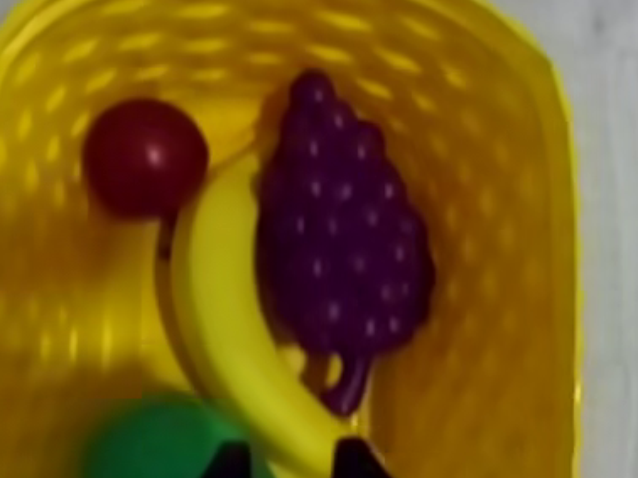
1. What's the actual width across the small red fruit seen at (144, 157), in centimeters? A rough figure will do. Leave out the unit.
5
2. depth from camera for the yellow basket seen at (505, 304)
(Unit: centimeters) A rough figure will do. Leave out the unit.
23
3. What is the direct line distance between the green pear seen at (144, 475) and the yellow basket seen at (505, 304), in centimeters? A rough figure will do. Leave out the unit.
15
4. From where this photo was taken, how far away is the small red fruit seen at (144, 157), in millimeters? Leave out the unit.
254
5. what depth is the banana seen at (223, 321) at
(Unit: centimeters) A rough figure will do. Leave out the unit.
26
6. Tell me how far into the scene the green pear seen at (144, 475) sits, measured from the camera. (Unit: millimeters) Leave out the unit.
231
